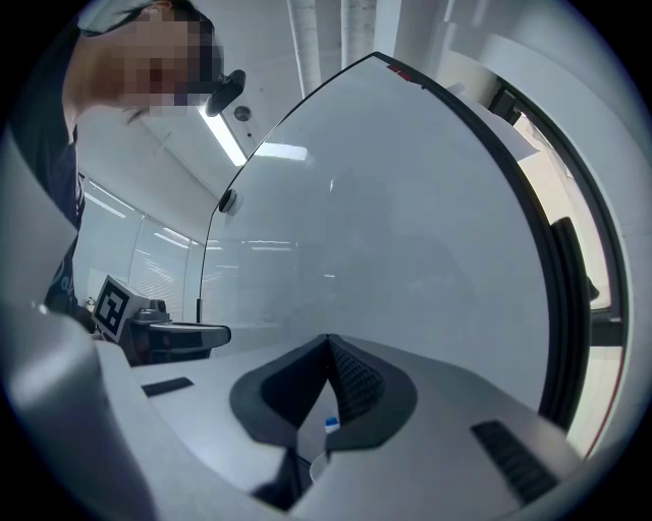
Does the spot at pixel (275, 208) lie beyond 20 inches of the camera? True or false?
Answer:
false
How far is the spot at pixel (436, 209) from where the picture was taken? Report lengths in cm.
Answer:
12.0 centimetres
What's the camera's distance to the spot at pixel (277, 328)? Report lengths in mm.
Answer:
231 millimetres
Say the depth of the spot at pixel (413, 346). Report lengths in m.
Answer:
0.113 metres
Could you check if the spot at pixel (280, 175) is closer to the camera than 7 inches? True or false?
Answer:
false
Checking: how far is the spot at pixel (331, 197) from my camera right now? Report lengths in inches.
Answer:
8.0 inches
